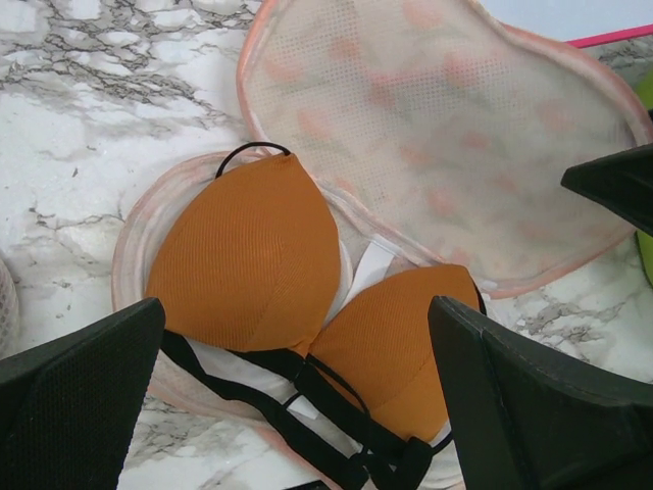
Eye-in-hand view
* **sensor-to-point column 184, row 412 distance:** 300 millimetres.
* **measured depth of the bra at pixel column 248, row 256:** 262 millimetres.
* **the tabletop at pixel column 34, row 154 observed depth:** 284 millimetres.
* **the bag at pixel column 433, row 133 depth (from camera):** 340 millimetres.
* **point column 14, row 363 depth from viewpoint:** 86 millimetres.
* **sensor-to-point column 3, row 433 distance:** 70 millimetres.
